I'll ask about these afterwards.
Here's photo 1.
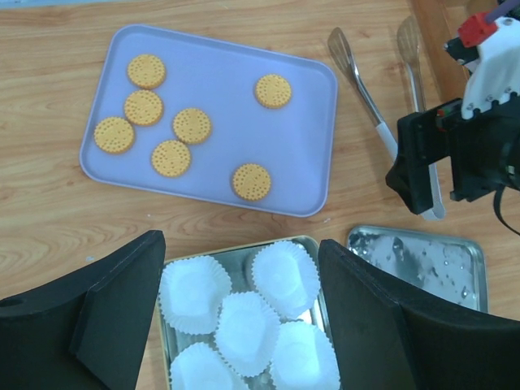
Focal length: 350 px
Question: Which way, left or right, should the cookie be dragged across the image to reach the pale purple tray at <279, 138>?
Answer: Right

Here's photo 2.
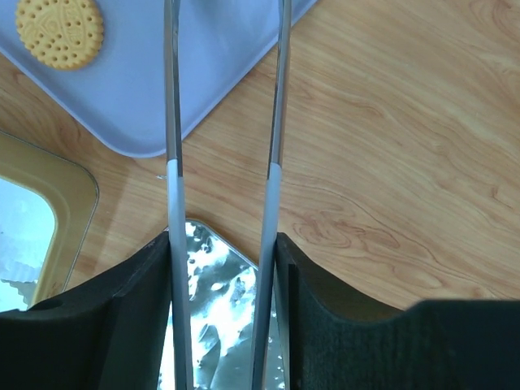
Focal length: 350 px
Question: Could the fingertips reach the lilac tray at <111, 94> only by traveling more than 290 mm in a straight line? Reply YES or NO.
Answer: NO

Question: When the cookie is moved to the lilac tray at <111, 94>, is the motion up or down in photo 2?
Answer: Down

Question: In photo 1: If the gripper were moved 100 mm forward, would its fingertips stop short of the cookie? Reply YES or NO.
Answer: YES

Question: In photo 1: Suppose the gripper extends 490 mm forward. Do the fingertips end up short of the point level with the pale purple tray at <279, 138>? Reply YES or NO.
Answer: NO

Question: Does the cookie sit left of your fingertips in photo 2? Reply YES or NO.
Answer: YES

